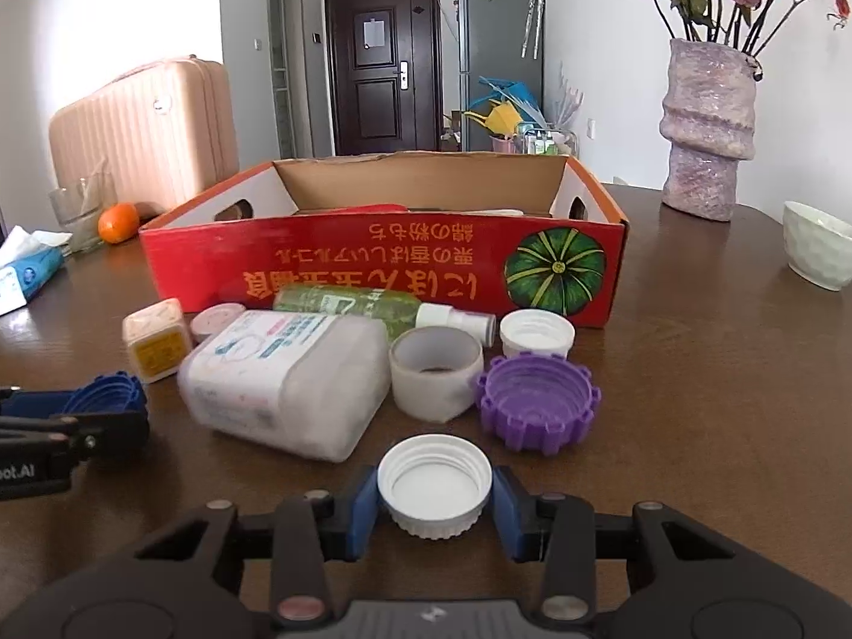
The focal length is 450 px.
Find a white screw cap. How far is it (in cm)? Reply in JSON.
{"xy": [434, 487], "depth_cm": 13.9}
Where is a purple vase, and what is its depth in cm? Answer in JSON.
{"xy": [708, 134], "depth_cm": 40.6}
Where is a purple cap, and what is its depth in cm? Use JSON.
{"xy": [534, 403], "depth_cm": 18.3}
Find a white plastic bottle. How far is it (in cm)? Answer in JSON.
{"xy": [290, 381], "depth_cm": 15.9}
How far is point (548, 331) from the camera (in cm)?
23.0
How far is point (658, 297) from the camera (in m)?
0.294
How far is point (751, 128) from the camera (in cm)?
38.7
